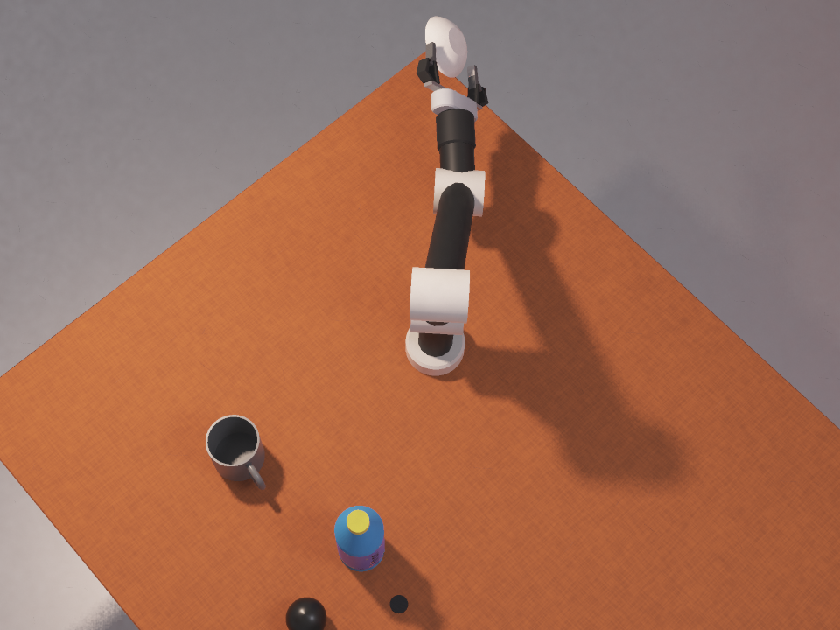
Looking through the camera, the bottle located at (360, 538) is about 5.4 ft away.
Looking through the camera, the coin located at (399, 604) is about 5.7 ft away.
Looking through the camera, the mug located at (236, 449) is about 6.0 ft away.
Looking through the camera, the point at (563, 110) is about 10.3 ft away.
